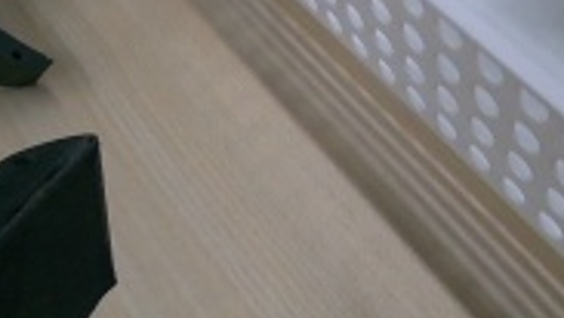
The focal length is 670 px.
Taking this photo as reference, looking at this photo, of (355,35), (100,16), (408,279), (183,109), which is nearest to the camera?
(408,279)

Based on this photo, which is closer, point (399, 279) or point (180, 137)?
point (399, 279)

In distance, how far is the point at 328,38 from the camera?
9.70 inches

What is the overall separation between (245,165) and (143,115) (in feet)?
0.14

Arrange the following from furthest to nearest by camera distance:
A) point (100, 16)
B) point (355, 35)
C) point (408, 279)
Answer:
1. point (100, 16)
2. point (355, 35)
3. point (408, 279)

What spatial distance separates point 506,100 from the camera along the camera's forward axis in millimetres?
157

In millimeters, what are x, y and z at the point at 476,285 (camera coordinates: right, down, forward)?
(56, 37, 192)

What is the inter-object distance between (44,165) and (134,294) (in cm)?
13.0

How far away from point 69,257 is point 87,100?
17.2 centimetres

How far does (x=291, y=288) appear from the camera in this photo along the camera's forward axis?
201 millimetres

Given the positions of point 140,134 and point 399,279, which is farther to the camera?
point 140,134

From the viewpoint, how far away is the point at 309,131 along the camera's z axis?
22.7 cm

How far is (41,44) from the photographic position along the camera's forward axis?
10.43 inches

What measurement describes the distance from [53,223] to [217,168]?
144mm

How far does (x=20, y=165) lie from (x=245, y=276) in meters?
0.13

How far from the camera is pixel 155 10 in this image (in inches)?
10.48

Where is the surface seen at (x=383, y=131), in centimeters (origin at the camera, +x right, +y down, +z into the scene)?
(3.4, -0.9, 22.2)

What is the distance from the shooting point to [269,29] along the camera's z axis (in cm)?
25.3

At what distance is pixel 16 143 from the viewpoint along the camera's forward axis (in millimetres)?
243

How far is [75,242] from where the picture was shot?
8.7 centimetres

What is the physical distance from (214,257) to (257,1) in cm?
10.6

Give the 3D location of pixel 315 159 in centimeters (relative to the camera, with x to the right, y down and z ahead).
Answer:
(1.2, 0.0, 22.1)

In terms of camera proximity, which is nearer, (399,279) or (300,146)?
(399,279)
